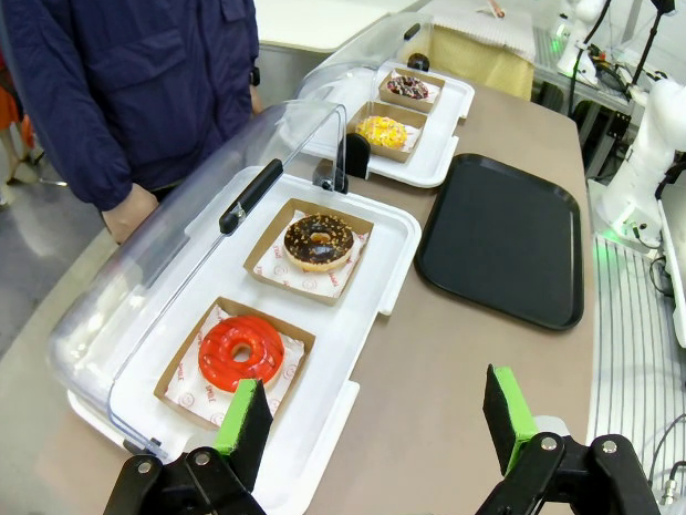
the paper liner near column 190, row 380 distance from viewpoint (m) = 0.42
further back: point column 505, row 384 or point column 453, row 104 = point column 453, row 104
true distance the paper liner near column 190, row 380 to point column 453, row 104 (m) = 0.80
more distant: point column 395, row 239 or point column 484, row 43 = point column 484, row 43
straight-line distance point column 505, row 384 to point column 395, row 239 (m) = 0.47
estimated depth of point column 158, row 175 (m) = 0.66
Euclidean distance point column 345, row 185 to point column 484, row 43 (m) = 0.95
